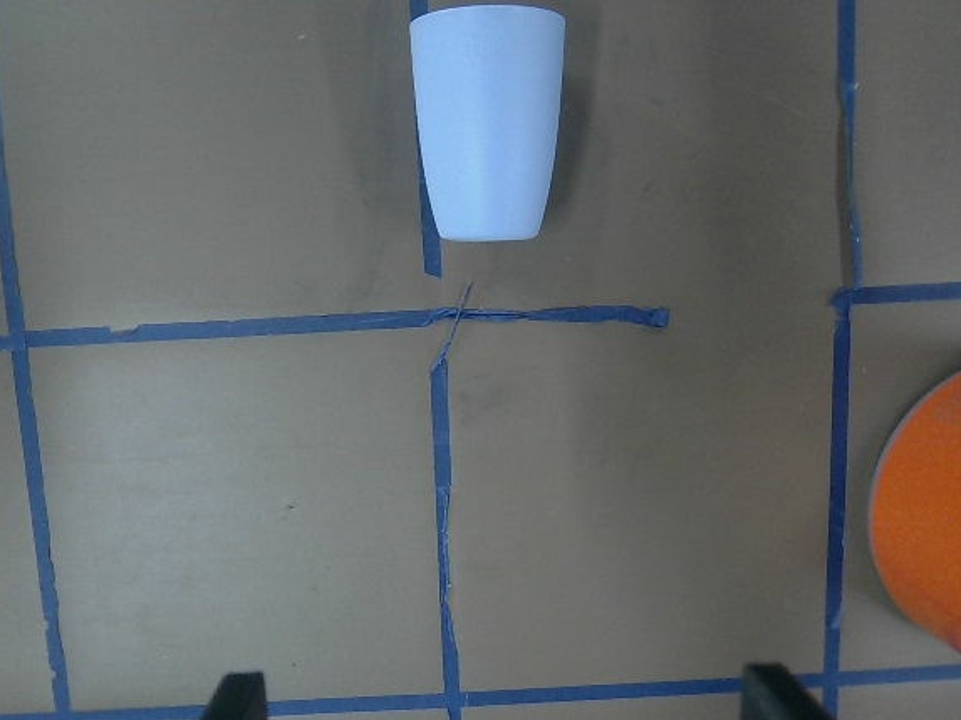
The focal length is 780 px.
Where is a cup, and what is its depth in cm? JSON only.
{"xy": [488, 116], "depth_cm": 38.2}
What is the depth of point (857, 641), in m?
0.484
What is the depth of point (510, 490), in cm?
46.9
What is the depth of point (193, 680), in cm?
48.7
